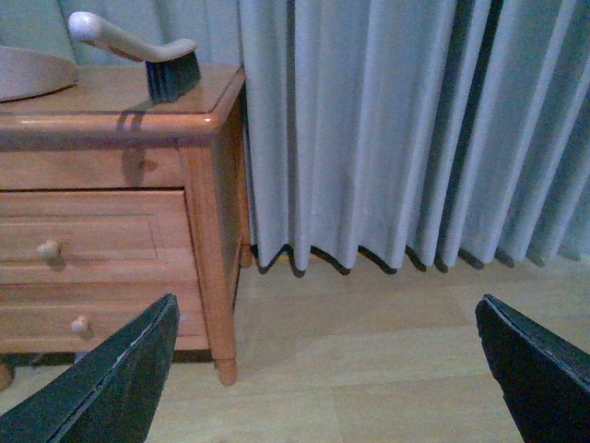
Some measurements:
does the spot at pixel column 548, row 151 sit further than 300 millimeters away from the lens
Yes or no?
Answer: yes
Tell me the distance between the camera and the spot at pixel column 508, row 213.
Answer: 935 millimeters
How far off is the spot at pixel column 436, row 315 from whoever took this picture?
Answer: 880 millimeters
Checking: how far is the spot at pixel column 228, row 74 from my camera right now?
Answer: 628 millimeters
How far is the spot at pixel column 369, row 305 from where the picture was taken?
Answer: 912 millimeters
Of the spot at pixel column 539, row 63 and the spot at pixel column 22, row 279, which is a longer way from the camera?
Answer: the spot at pixel column 539, row 63
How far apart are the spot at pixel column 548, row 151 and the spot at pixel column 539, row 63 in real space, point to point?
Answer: 196 millimeters
